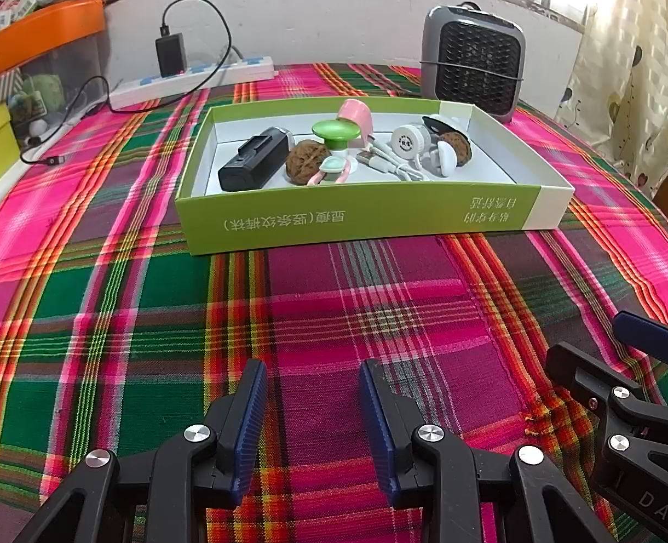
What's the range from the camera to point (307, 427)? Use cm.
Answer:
11.2 cm
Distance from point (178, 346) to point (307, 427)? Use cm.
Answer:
6.6 cm
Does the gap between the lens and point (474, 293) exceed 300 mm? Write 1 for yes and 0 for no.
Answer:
0
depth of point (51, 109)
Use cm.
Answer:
36.1 cm
